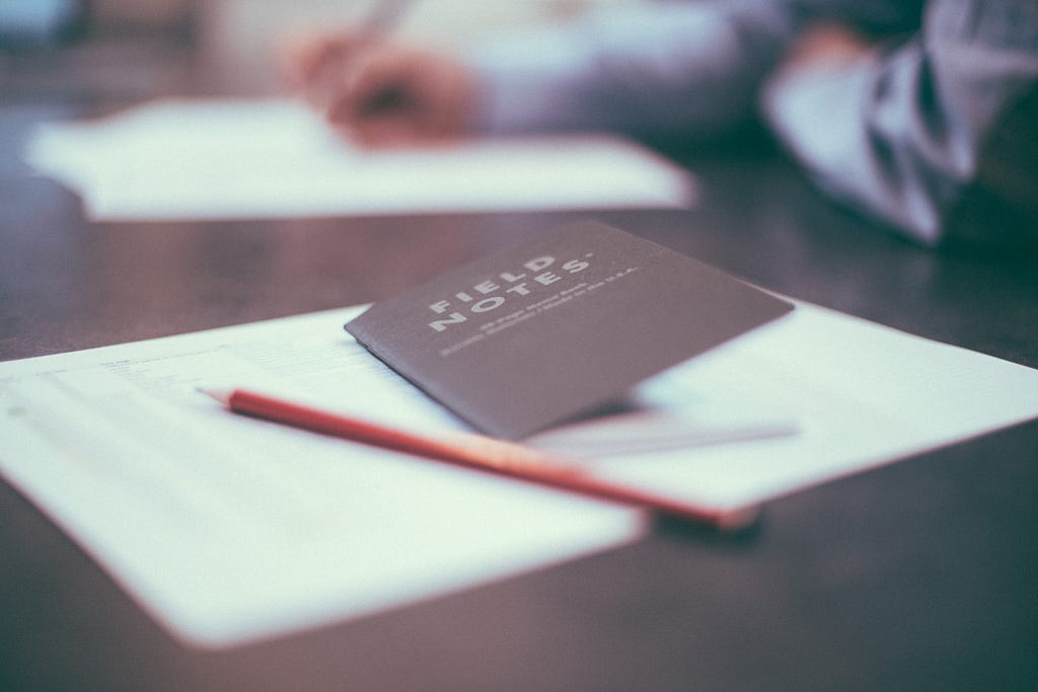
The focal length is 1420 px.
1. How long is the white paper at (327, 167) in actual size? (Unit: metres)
0.323
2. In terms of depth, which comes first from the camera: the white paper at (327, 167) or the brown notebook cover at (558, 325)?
brown notebook cover
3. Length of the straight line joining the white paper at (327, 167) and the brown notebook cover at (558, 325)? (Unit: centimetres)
32.7
